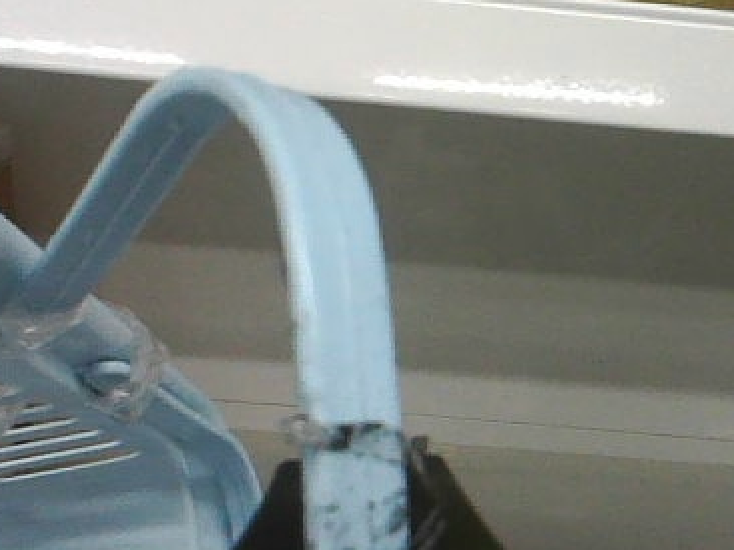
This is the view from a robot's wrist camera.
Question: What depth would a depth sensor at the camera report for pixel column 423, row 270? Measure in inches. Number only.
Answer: 25.6

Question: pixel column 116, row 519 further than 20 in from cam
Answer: nope

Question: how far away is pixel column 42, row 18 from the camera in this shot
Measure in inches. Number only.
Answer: 9.8

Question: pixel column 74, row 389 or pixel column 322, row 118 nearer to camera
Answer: pixel column 322, row 118

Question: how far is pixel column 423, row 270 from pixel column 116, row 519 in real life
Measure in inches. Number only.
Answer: 15.1

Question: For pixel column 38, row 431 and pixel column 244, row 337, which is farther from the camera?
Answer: pixel column 244, row 337

